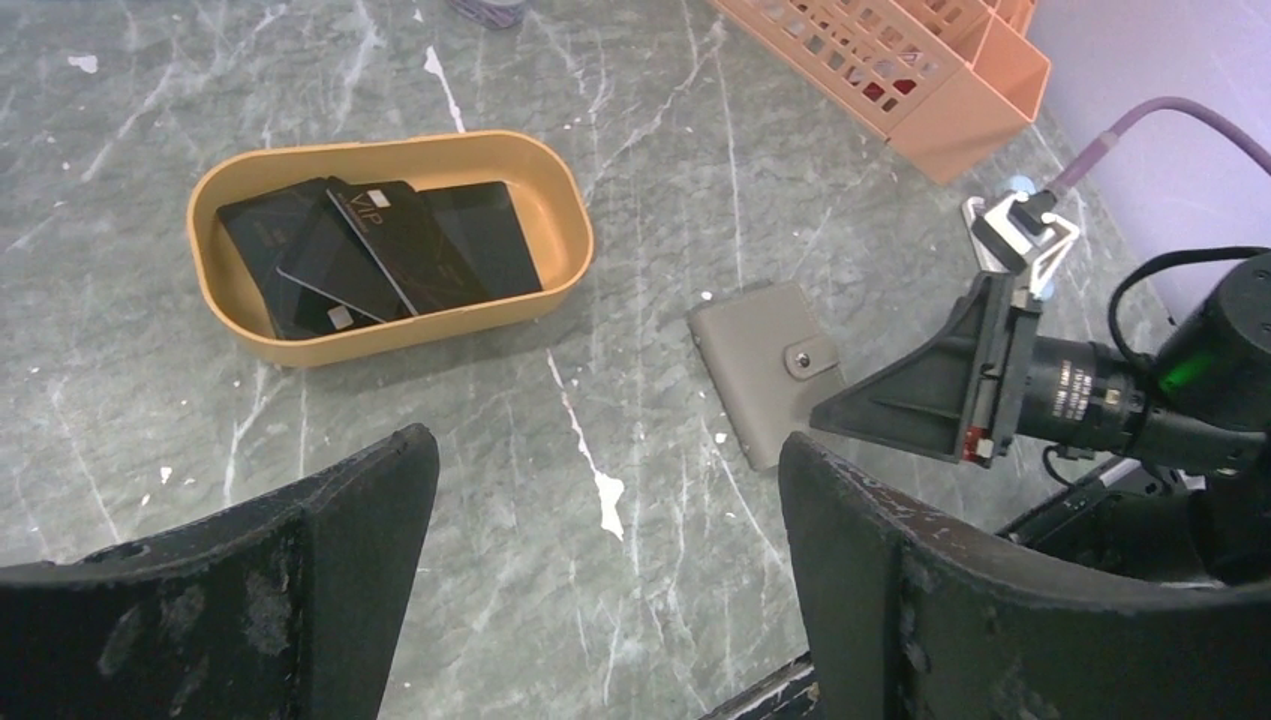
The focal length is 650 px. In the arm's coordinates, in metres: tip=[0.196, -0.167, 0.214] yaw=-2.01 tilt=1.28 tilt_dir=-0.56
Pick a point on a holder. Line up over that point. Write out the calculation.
Holder: at (765, 368)
Where the gripper would land: (468, 533)
Error right in the picture: about 0.167 m
Error up in the picture: about 0.107 m
Picture right, in the arm's axes = (cos(yaw), sin(yaw)) = (cos(-2.01), sin(-2.01)) = (-0.425, -0.905)
Picture up, in the arm's axes = (-sin(yaw), cos(yaw)) = (0.905, -0.425)
Move = error right * picture right + error up * picture up = 0.167 * (-0.425, -0.905) + 0.107 * (0.905, -0.425) = (0.026, -0.197) m
Goal = tip + move = (0.196, -0.167) + (0.026, -0.197) = (0.222, -0.364) m
Length of the move = sqrt(0.026^2 + (-0.197)^2) = 0.199 m
Lined up already (within 0.02 m)? 0.199 >= 0.02, so no
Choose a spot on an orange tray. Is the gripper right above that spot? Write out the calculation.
Orange tray: at (391, 342)
Where the gripper would land: (468, 533)
Error right in the picture: about -0.050 m
Error up in the picture: about 0.088 m
Picture right, in the arm's axes = (cos(yaw), sin(yaw)) = (cos(-2.01), sin(-2.01)) = (-0.425, -0.905)
Picture up, in the arm's axes = (-sin(yaw), cos(yaw)) = (0.905, -0.425)
Move = error right * picture right + error up * picture up = -0.050 * (-0.425, -0.905) + 0.088 * (0.905, -0.425) = (0.101, 0.008) m
Goal = tip + move = (0.196, -0.167) + (0.101, 0.008) = (0.297, -0.159) m
Length of the move = sqrt(0.101^2 + 0.008^2) = 0.101 m
Lined up (within 0.02 m)? 0.101 >= 0.02, so no
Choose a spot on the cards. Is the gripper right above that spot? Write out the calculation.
Cards: at (375, 248)
Where the gripper would land: (468, 533)
Error right in the picture: about -0.066 m
Error up in the picture: about 0.133 m
Picture right, in the arm's axes = (cos(yaw), sin(yaw)) = (cos(-2.01), sin(-2.01)) = (-0.425, -0.905)
Picture up, in the arm's axes = (-sin(yaw), cos(yaw)) = (0.905, -0.425)
Move = error right * picture right + error up * picture up = -0.066 * (-0.425, -0.905) + 0.133 * (0.905, -0.425) = (0.148, 0.003) m
Goal = tip + move = (0.196, -0.167) + (0.148, 0.003) = (0.344, -0.164) m
Length of the move = sqrt(0.148^2 + 0.003^2) = 0.148 m
Lined up (within 0.02 m)? 0.148 >= 0.02, so no
